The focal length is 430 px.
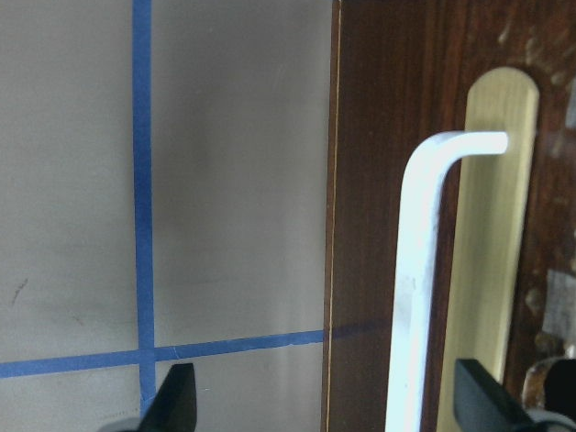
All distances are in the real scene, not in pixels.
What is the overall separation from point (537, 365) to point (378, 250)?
0.110 m

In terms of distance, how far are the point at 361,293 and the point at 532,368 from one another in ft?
0.413

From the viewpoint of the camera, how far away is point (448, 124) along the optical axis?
6.90 inches

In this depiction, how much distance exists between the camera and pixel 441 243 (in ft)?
0.577

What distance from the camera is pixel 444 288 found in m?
0.177

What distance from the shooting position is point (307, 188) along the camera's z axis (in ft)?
0.971

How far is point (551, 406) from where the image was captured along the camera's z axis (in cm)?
14.2

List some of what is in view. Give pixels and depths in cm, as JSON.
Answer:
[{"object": "white bar handle", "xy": [416, 298], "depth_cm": 14.5}, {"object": "brass plate", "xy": [493, 271], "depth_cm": 15.0}]

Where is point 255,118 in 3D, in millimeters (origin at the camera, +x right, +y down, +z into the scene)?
(-21, -63, 275)

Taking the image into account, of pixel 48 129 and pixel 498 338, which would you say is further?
pixel 48 129

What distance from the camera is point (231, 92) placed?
0.874 feet

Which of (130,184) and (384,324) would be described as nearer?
(384,324)

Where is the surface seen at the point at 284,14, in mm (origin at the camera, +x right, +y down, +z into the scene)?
(-2, -127, 267)

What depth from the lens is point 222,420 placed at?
0.313 meters

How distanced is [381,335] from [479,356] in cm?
8.7

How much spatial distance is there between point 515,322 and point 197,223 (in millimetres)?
192

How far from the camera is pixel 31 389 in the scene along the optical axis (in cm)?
26.5
